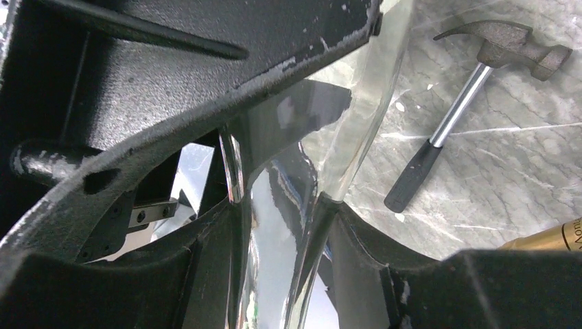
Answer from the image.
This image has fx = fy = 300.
The picture puts the point at (60, 38) at a depth of 74 mm.
The depth of the point at (480, 186) is 213 mm.
From the viewpoint of this photo, the point at (396, 255) is 73 mm away.
The point at (396, 255) lies at a distance from the point at (491, 299) of about 43 mm.
Between the point at (128, 36) and the point at (491, 299), the greater distance from the camera belongs to the point at (128, 36).
The direct distance between the point at (565, 118) and the point at (445, 107) works out to 65 mm.
The point at (565, 118) appears at a camera distance of 164 mm.
From where the picture was taken, the point at (445, 107) is about 210 mm away.
